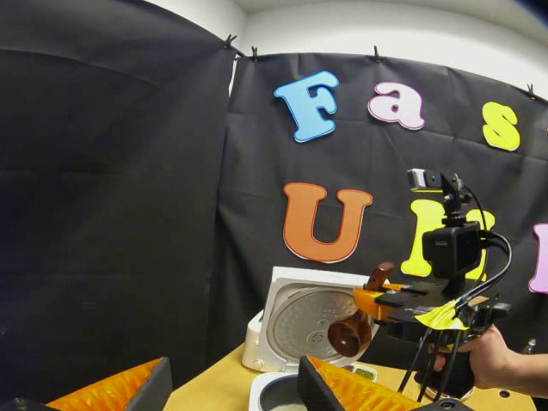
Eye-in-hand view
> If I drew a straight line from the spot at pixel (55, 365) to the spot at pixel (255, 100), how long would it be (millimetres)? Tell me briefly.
It's about 1308 millimeters.
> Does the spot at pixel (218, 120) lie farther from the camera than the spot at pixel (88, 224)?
Yes
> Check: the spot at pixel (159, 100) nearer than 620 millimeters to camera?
No
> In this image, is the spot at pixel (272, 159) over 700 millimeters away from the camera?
Yes
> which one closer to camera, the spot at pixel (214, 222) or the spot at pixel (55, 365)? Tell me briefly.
I'd say the spot at pixel (55, 365).
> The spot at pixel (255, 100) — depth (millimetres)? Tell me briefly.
About 1090 millimeters from the camera.
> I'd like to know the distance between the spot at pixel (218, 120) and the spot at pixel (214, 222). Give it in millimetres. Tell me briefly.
Around 457 millimeters.
